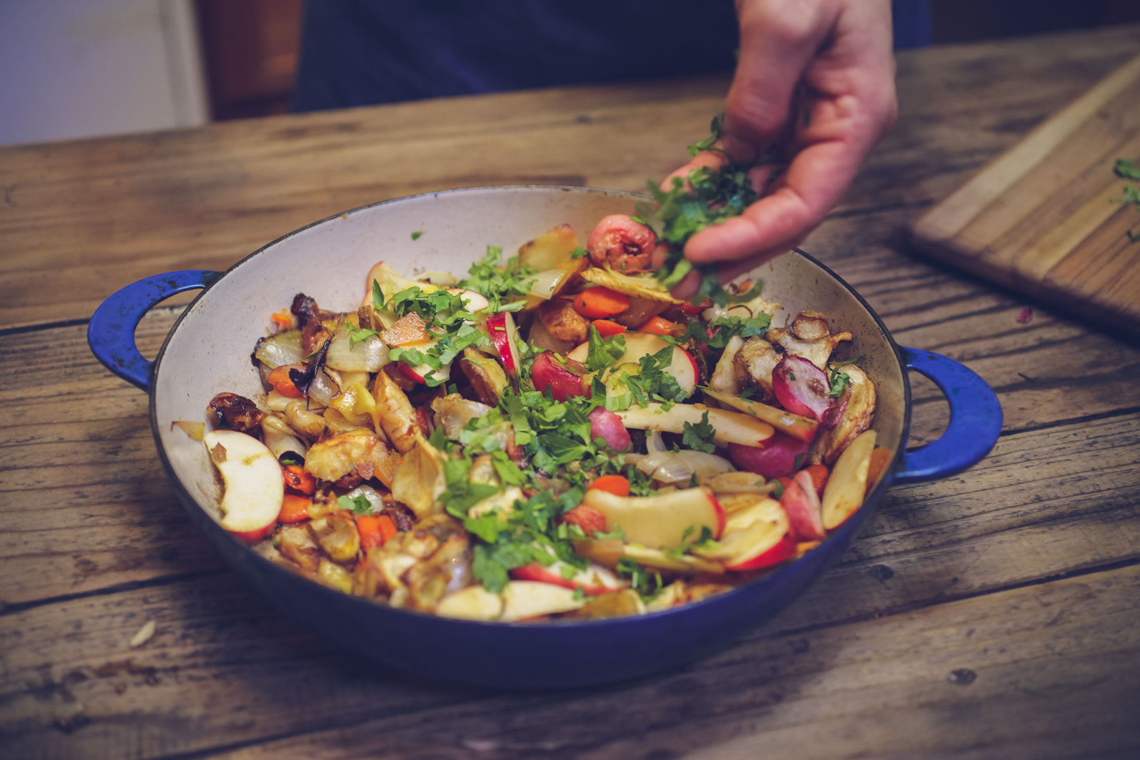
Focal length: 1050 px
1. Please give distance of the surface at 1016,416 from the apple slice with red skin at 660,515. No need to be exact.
Around 215 millimeters
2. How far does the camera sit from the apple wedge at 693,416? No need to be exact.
Around 439 millimeters
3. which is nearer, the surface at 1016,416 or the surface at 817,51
The surface at 817,51
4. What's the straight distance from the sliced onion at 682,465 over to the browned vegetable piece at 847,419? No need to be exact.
Around 70 millimeters
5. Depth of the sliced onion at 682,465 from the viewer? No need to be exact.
Around 425 millimeters
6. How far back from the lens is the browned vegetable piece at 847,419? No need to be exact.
Around 428 millimeters
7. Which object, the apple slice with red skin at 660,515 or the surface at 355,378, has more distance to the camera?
The surface at 355,378
